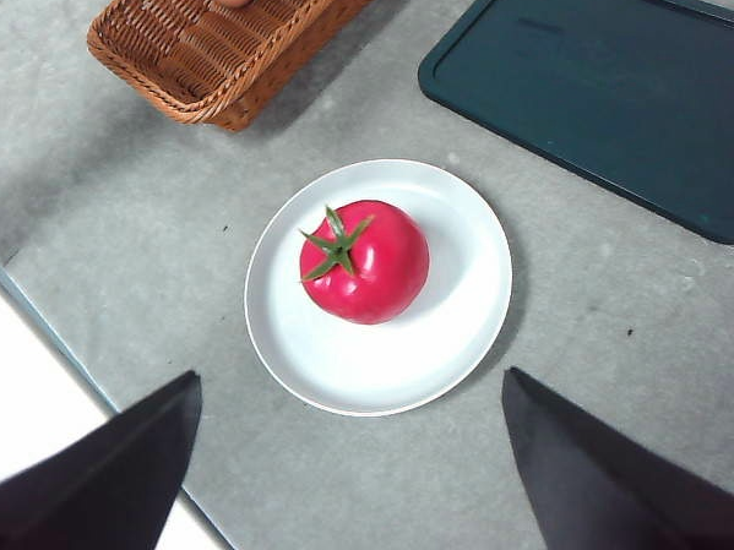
Measured from the gripper's fingertips, which is farther: the dark tray near (x=599, y=69) or the tomato near (x=364, y=261)?
Answer:
dark tray
For the round white plate near (x=348, y=369) to end up at the dark tray near (x=599, y=69), does it shift right or left?
Answer:
right
Which way, up or down in the image, would the round white plate near (x=348, y=369) have to slide to end up at the tomato near (x=364, y=261)?
Answer:
up
